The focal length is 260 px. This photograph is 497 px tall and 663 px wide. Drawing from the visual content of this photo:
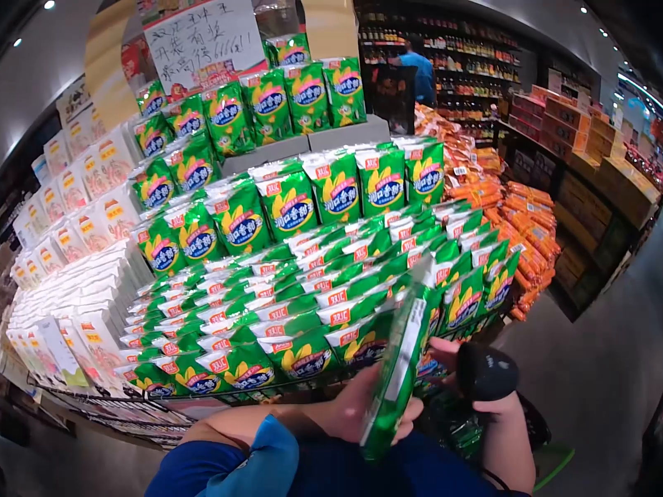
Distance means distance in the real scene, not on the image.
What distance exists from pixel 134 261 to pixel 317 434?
0.540 meters

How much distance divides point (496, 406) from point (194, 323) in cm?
44.9

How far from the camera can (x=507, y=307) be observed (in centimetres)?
45.9

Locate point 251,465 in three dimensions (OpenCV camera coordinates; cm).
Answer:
(-7.9, 22.2, 18.1)

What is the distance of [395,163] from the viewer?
504 mm

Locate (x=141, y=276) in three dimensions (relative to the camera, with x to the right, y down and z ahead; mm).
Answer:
(-458, 64, 488)

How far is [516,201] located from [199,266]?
2.550 ft

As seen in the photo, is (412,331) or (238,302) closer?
(412,331)

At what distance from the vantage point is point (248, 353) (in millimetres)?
337

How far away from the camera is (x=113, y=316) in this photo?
0.353 metres

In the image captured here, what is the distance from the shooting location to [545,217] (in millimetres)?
487

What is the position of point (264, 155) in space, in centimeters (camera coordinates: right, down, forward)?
(-17.5, -24.8, 63.0)

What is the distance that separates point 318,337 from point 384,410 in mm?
184

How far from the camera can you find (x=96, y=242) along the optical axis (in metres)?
0.472

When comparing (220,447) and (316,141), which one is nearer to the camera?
(220,447)

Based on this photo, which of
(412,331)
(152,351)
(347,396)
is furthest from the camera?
(152,351)

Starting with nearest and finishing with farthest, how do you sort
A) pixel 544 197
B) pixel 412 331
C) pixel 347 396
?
pixel 412 331 < pixel 347 396 < pixel 544 197

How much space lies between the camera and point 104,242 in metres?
0.482

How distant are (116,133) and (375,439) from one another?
0.764 metres

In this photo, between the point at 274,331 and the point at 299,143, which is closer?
the point at 274,331

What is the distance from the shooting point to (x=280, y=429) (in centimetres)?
22.3

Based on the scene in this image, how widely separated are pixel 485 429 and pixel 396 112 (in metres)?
0.754

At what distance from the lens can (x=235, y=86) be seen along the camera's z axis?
518mm
